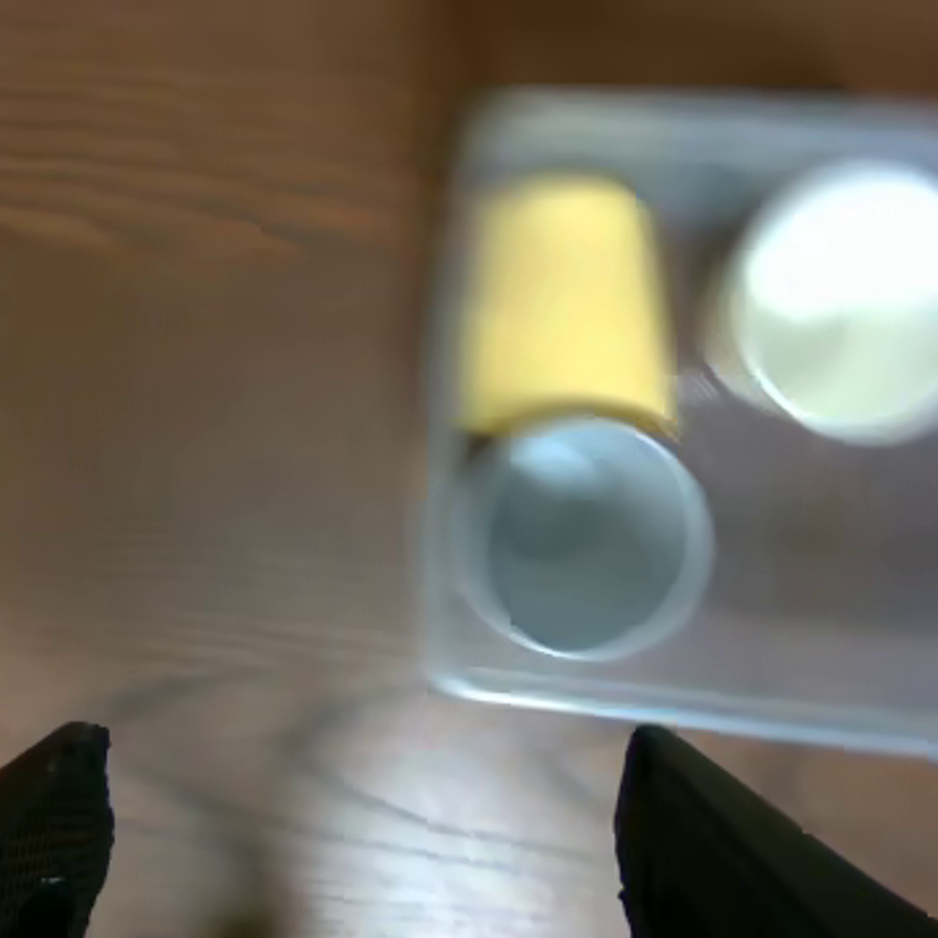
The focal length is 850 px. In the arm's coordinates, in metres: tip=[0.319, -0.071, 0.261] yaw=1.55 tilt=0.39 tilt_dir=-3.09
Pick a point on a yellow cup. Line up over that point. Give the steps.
Yellow cup: pixel (566, 353)
Where the gripper would land: (367, 504)
Error right in the image ~ 0.066 m
Error up in the image ~ 0.059 m
Image right, in the arm's axes = (cos(yaw), sin(yaw)) = (cos(1.55), sin(1.55)) = (0.021, 1.000)
Image up, in the arm's axes = (-sin(yaw), cos(yaw)) = (-1.000, 0.021)
Move = error right * image right + error up * image up = 0.066 * (0.021, 1.000) + 0.059 * (-1.000, 0.021) = (-0.058, 0.067) m
New position = tip + move = (0.319, -0.071) + (-0.058, 0.067) = (0.261, -0.004) m
Length of the move = sqrt((-0.058)**2 + 0.067**2) = 0.089 m
Lined up already (within 0.02 m)? 0.089 >= 0.02, so no
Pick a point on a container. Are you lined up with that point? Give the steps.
Container: pixel (931, 621)
Where the gripper would land: (367, 504)
Error right in the image ~ 0.241 m
Error up in the image ~ -0.047 m
Image right, in the arm's axes = (cos(yaw), sin(yaw)) = (cos(1.55), sin(1.55)) = (0.021, 1.000)
Image up, in the arm's axes = (-sin(yaw), cos(yaw)) = (-1.000, 0.021)
Move = error right * image right + error up * image up = 0.241 * (0.021, 1.000) + (-0.047) * (-1.000, 0.021) = (0.052, 0.240) m
New position = tip + move = (0.319, -0.071) + (0.052, 0.240) = (0.371, 0.169) m
Length of the move = sqrt(0.052**2 + 0.240**2) = 0.246 m
Lined up (within 0.02 m)? 0.246 >= 0.02, so no
